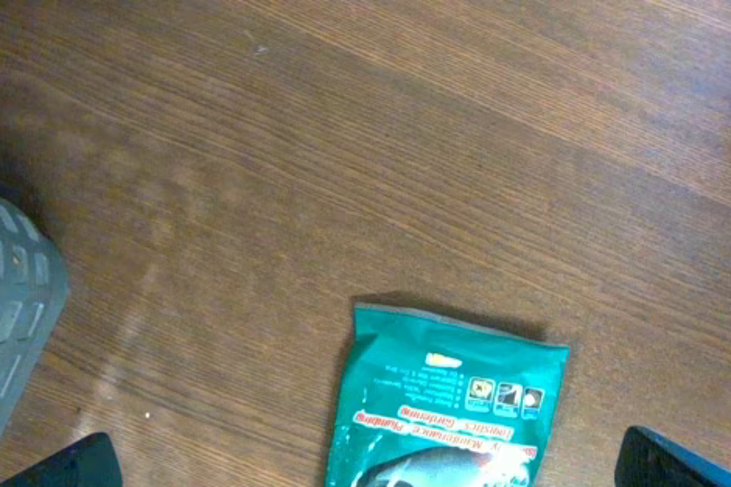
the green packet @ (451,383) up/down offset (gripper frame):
12 centimeters down
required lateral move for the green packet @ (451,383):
right
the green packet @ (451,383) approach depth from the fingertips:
18 centimeters
